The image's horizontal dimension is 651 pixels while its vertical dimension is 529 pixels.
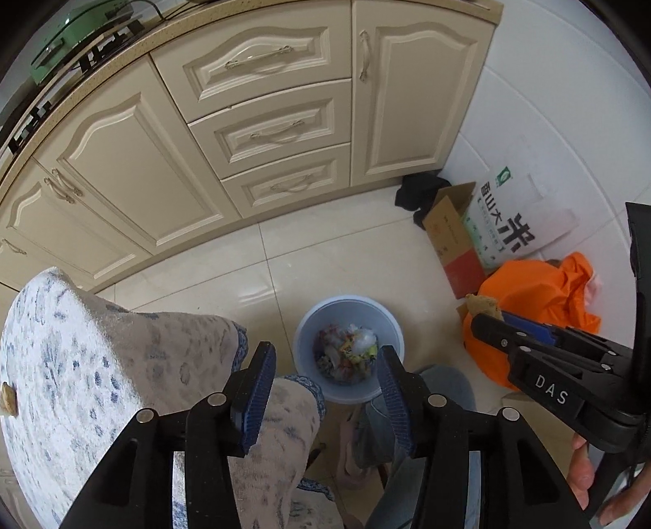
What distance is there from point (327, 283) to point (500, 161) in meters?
0.653

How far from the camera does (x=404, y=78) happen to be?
1.654 ft

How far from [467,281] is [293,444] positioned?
0.729 meters

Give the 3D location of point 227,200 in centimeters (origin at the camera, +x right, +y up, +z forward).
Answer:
(-30.7, 20.7, 75.4)

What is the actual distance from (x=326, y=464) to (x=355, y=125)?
3.291ft

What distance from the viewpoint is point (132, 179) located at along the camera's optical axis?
519 millimetres

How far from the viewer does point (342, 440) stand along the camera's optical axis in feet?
2.062

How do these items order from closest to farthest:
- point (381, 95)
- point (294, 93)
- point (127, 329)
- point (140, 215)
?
point (127, 329) → point (294, 93) → point (381, 95) → point (140, 215)

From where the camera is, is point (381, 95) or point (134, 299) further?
point (134, 299)

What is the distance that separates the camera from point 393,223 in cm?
93.1

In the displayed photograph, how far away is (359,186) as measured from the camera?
3.054 feet

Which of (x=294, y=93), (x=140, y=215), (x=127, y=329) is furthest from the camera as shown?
(x=140, y=215)

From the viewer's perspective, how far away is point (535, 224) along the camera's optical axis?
1.459 feet

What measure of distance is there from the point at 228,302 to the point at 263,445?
2.460 feet

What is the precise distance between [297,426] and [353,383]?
0.520m

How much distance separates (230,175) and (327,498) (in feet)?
2.542

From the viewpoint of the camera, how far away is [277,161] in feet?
2.236

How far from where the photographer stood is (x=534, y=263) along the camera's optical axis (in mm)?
430

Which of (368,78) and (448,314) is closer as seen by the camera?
(368,78)

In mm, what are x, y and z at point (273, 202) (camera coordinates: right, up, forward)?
(-176, 213, 844)

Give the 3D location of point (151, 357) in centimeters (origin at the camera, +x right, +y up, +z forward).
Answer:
(-13.6, -7.0, 15.7)

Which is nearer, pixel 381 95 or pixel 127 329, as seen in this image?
pixel 127 329

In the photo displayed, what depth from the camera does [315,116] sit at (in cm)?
57.6
